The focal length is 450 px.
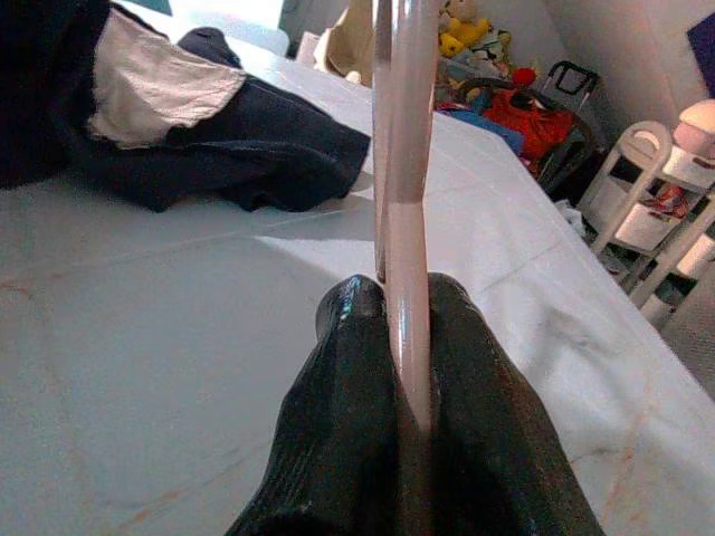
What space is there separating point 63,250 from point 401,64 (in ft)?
0.562

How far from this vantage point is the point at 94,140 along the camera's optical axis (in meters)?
0.214

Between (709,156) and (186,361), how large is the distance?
1788 millimetres

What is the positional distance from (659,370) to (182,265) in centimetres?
28.8

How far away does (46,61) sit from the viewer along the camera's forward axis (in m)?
0.181

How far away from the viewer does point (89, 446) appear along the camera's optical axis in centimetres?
12.7

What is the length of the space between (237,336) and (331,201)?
15.5 centimetres

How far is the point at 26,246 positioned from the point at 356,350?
0.575 ft

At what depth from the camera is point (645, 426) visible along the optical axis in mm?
228

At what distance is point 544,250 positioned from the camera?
0.385 meters

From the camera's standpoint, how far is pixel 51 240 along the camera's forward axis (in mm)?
187

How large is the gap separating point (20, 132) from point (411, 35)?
0.640 feet

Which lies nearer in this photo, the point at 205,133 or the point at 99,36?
the point at 99,36

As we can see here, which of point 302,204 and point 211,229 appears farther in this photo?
point 302,204

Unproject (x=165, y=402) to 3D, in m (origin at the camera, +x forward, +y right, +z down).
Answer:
(0.146, -0.062, 0.046)

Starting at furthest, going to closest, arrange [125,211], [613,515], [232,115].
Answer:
1. [232,115]
2. [125,211]
3. [613,515]

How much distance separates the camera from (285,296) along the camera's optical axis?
8.36 inches

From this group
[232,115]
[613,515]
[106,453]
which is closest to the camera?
[106,453]

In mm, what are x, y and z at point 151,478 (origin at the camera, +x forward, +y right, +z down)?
(125, -57, 61)

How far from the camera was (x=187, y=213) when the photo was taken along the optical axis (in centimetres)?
23.8

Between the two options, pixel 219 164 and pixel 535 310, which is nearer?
pixel 219 164

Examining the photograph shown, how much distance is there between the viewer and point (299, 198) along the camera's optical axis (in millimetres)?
280

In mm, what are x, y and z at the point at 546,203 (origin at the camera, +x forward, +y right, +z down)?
(515, 218, -66)
